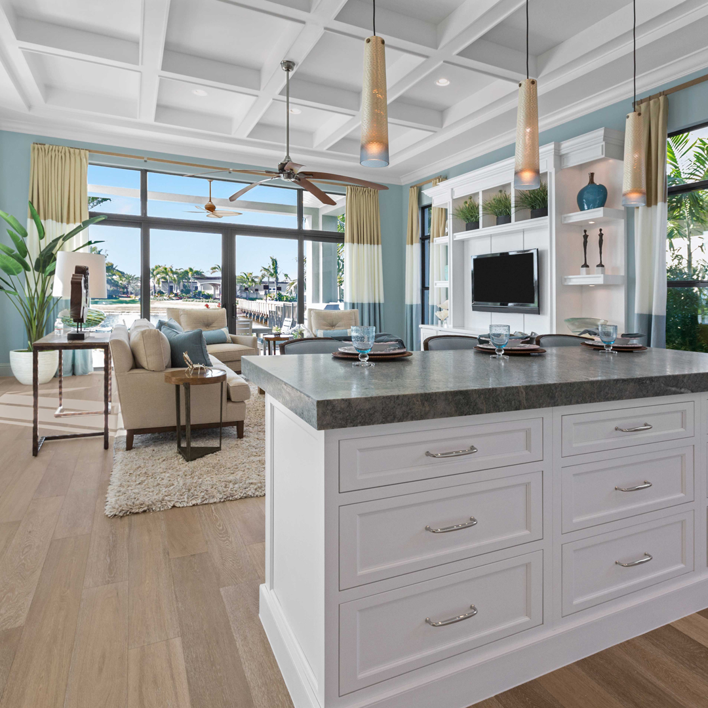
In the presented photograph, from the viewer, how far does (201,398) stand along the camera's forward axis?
11.5 feet

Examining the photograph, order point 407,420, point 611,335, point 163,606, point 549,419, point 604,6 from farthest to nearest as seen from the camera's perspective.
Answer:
point 604,6
point 611,335
point 163,606
point 549,419
point 407,420

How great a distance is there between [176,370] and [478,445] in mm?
2555

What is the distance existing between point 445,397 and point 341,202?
700cm

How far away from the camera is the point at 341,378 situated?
1.34 metres

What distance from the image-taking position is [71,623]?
5.13ft

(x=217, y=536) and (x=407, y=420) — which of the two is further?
(x=217, y=536)

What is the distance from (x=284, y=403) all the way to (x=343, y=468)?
10.0 inches

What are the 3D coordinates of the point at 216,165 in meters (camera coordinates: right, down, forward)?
(-1.87, -2.56, 6.75)

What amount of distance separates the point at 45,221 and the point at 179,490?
4.76 metres

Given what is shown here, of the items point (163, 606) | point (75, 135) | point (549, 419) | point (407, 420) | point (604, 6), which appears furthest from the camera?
point (75, 135)

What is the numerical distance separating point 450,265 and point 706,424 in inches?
186

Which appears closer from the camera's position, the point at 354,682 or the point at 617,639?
the point at 354,682

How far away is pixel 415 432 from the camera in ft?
3.82

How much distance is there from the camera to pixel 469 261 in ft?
20.4

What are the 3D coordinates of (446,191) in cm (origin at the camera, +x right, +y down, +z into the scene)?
(117, -206, 628)

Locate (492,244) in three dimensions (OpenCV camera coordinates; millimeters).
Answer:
(1622, -1277, 5812)

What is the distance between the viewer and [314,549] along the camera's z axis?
3.77ft

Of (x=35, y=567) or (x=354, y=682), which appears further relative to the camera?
(x=35, y=567)

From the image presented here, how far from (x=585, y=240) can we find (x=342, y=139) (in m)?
3.32

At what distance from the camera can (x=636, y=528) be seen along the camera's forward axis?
4.92 ft

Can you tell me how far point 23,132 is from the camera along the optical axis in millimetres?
5699

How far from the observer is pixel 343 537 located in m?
1.10
